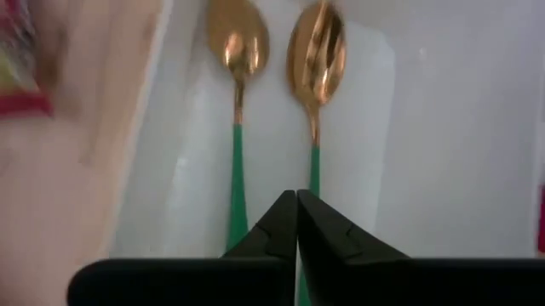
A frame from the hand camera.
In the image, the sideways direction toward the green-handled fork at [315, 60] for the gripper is right.
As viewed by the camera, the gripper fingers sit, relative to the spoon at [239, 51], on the right.
